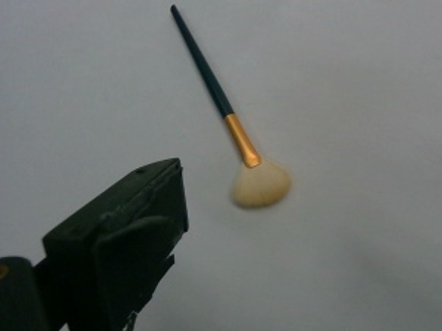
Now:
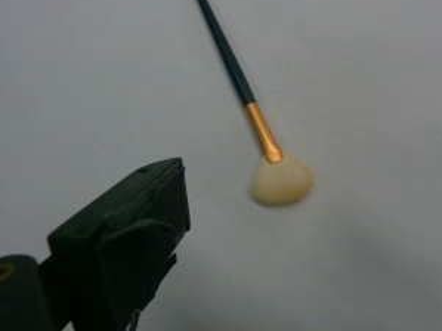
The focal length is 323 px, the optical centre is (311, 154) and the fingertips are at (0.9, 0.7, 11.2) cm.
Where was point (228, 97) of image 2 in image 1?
[208, 109]
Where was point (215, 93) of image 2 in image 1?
[195, 108]
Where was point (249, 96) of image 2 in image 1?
[227, 109]
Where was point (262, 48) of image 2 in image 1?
[239, 65]
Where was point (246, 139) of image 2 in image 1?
[225, 147]
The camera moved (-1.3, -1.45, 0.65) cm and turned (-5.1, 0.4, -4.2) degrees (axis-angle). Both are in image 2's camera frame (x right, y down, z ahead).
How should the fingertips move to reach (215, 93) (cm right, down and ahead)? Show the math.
In image 1: (195, 108)
Lens distortion: small
Corrected for the turn = (195, 108) rotated by (5.1, -0.4, 4.2) degrees = (195, 69)
Parallax in y = 69 - 93 = -24 px
Pixels from centre = 69 - 154 = -85 px
Depth = (focal length * move down - pixels from centre * move ahead) / parallax = (323 * (-1.45) - (-85) * 0.65) / (-24) = (-468.35 - (-55.25)) / (-24) = -413.1 / (-24) = 17.2 cm
Right of the camera = (x - centre x) * depth / focal length = (215 - 311) * 17.2 / 323 = -5.1 cm
Down from the camera = (y - centre y) * depth / focal length = (93 - 154) * 17.2 / 323 = -3.2 cm
Offset = (right, down, depth) - fingertips = (-5.1, -3.2, 17.2) - (0.9, 0.7, 11.2) = (-6.0, -3.9, 6.0) cm
Between the fingers? no
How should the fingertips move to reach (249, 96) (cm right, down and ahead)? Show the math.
In image 1: (227, 109)
Lens distortion: small
Corrected for the turn = (227, 109) rotated by (5.1, -0.4, 4.2) degrees = (228, 73)
Parallax in y = 73 - 96 = -23 px
Pixels from centre = 73 - 154 = -81 px
Depth = (focal length * move down - pixels from centre * move ahead) / parallax = (323 * (-1.45) - (-81) * 0.65) / (-23) = (-468.35 - (-52.65)) / (-23) = -415.7 / (-23) = 18.1 cm
Right of the camera = (x - centre x) * depth / focal length = (249 - 311) * 18.1 / 323 = -3.5 cm
Down from the camera = (y - centre y) * depth / focal length = (96 - 154) * 18.1 / 323 = -3.3 cm
Offset = (right, down, depth) - fingertips = (-3.5, -3.3, 18.1) - (0.9, 0.7, 11.2) = (-4.4, -4.0, 6.9) cm
Between the fingers? no
